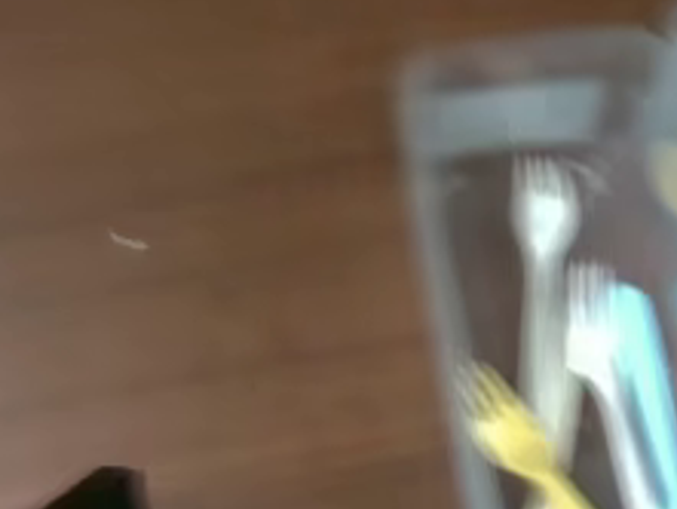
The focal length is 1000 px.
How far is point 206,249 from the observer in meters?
0.518

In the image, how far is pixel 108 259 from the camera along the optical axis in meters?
0.517

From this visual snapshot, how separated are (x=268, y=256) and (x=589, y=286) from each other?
0.165 m

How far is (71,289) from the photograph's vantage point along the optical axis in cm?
51.0

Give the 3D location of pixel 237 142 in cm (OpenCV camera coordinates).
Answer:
(-5.3, -6.1, 54.3)

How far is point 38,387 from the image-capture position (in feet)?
1.612

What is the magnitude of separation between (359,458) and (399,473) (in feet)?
0.065

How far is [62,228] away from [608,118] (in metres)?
0.289

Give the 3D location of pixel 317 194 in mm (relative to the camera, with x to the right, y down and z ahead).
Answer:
(-10, -32, 529)

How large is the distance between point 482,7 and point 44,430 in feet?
1.082

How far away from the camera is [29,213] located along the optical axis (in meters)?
0.528

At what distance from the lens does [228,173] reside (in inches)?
21.07

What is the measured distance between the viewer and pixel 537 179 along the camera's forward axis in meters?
0.530

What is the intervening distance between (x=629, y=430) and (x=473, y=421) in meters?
0.076

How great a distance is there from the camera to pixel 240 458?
47.6 cm

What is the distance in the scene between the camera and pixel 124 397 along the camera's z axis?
0.488 metres

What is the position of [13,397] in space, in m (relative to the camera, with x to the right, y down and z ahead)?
(-0.149, 0.065, 0.489)

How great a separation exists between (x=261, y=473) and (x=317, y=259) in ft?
0.357
